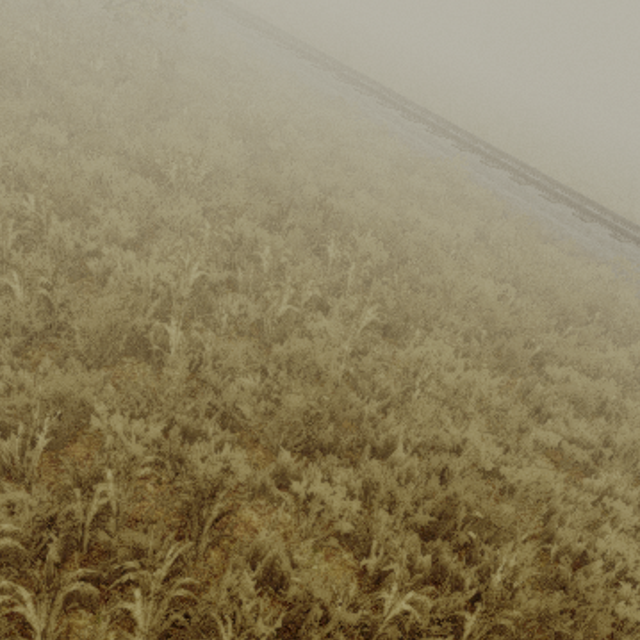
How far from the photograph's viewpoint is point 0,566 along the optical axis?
3.31m

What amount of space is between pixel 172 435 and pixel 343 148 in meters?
10.1

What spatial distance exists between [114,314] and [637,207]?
21.5 metres

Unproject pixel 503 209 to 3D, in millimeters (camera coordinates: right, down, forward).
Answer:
(4542, -2630, 13978)

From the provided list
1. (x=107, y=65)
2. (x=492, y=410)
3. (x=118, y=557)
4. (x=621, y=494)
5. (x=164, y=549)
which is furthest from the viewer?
(x=107, y=65)

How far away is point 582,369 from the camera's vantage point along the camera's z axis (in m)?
7.39

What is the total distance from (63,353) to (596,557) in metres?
4.82

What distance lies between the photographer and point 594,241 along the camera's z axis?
1336 centimetres

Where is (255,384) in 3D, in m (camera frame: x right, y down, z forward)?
(-0.55, 0.61, 5.27)

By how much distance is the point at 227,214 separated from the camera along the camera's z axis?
7354 mm

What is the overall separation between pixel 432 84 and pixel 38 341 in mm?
30684

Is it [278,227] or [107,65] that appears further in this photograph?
[107,65]

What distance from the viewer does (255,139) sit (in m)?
11.8

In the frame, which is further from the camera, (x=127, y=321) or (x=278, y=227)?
(x=278, y=227)

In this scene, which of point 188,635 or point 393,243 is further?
point 393,243

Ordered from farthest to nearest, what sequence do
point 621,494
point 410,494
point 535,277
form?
point 535,277 > point 621,494 > point 410,494

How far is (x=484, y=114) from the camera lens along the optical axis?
2853cm

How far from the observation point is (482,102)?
1363 inches

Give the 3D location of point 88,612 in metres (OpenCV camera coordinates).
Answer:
(-1.35, 1.74, 3.37)

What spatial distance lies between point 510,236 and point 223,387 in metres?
7.89

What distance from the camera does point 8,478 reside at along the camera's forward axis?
4.09 metres
